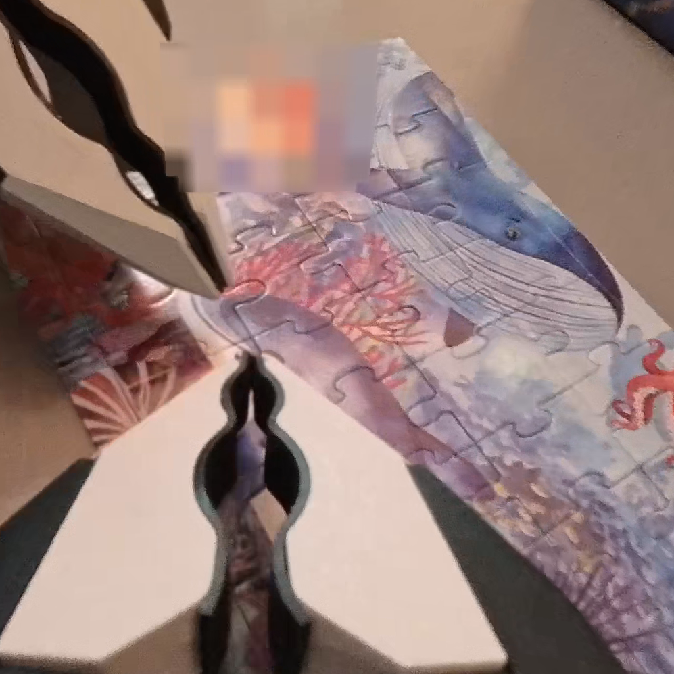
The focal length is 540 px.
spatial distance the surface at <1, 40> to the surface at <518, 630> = 15.1 centimetres
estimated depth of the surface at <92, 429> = 15.3 centimetres
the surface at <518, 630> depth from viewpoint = 6.7 centimetres
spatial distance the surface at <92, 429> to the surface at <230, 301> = 6.5 centimetres
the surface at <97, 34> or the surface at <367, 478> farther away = the surface at <97, 34>
